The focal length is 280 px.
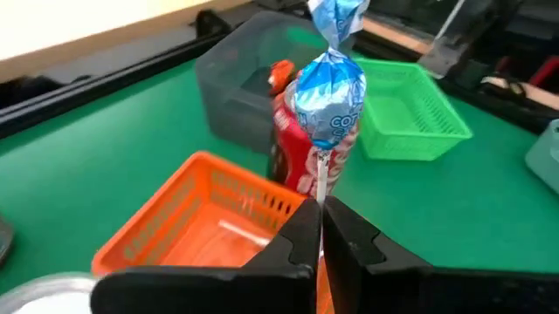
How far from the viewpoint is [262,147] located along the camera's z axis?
313mm

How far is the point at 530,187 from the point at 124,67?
540 mm

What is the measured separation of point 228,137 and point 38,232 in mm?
188

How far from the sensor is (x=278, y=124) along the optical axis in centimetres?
20.1

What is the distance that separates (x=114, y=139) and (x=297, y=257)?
0.314m

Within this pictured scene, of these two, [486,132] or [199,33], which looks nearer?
[486,132]

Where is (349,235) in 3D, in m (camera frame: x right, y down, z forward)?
(0.017, 0.019, 0.070)

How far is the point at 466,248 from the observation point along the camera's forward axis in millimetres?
274

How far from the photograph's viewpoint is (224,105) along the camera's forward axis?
286 mm

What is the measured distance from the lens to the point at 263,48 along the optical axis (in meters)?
0.419

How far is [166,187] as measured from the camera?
0.692 ft

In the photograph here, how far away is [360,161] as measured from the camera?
33.5 cm

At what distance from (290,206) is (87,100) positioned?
28.9 centimetres

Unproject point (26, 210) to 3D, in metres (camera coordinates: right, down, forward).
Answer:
(-0.221, 0.044, 0.242)

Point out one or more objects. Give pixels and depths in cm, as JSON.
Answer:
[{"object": "blue-wrapped lollipop", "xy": [329, 87], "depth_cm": 8.5}]

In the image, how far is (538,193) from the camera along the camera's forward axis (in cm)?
33.9

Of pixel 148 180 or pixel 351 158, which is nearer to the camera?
pixel 148 180

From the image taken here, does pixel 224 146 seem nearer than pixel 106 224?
No
